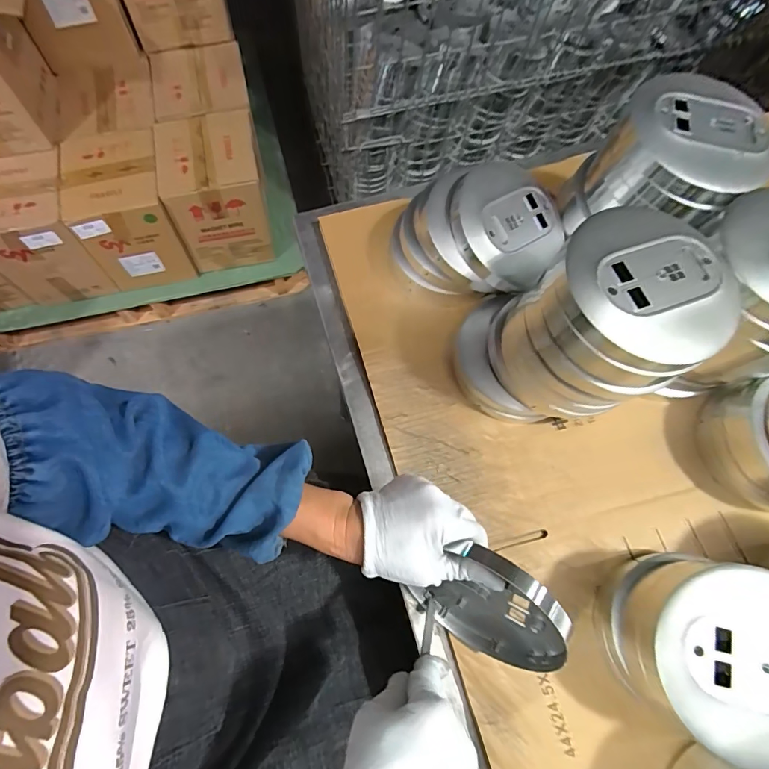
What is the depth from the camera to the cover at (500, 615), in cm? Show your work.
Edge pixels: (421, 607), (563, 608)
Physical size across the line of sight ~ 11.5 cm
Apparent size = sqrt((563 - 421)**2 + (608 - 607)**2) = 142 px
Focal length ~ 430 px
Distance from the camera = focal length * physical size / apparent size = 430 * 11.5 / 142 = 34.8 cm
